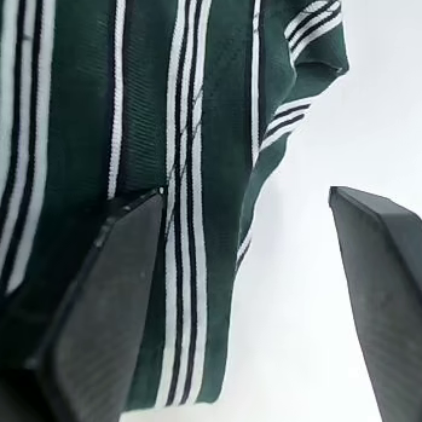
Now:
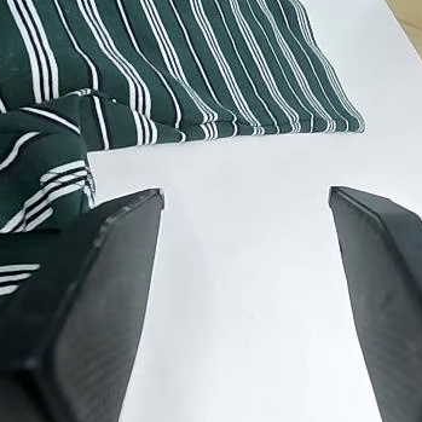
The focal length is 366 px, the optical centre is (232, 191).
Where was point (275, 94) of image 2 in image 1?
out of view
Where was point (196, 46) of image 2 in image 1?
out of view
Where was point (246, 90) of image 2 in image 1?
out of view
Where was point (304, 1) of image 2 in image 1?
out of view
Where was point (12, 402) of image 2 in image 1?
on the gripper
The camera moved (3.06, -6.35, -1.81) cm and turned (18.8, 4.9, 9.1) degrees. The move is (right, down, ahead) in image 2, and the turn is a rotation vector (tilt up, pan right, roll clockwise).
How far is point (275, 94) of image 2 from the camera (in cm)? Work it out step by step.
In image 1: out of view, so can't triangulate
Depth by eye ≈ 26.3 cm
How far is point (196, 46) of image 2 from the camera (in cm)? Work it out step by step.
In image 1: out of view, so can't triangulate
Depth by eye ≈ 23.0 cm
